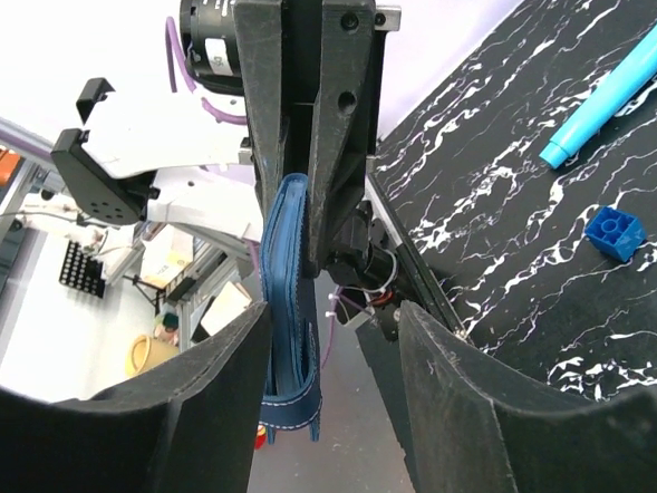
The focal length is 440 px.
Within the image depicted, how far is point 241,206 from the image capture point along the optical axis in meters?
0.492

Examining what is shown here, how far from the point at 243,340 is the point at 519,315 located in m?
0.427

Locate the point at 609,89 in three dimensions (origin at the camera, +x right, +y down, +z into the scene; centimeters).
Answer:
(30.4, -16.9, 46.2)

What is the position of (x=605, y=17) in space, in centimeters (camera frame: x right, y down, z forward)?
(35.0, -29.0, 54.2)

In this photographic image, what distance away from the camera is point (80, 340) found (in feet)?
8.120

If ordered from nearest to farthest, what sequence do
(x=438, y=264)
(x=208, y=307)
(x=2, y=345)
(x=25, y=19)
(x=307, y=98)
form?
(x=307, y=98), (x=438, y=264), (x=25, y=19), (x=208, y=307), (x=2, y=345)

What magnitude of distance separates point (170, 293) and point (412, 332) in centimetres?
105.9

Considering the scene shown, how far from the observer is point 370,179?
744 millimetres

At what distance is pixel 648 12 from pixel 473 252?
34.6 cm

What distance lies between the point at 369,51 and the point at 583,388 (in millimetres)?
365

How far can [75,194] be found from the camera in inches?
16.89

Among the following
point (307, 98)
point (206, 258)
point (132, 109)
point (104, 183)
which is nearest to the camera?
point (307, 98)

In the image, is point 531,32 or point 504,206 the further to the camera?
point 531,32

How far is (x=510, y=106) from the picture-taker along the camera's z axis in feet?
1.952

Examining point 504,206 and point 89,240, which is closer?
point 504,206

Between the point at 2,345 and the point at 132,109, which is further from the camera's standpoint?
the point at 2,345

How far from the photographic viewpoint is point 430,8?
689 mm

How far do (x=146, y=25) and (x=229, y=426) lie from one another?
0.708 meters

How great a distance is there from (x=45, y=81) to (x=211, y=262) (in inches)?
19.80

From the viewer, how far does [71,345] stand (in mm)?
2418

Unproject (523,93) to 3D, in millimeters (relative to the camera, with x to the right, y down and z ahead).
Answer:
(265, -208, 587)

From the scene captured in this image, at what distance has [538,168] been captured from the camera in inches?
20.55

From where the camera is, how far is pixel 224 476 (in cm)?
8.9
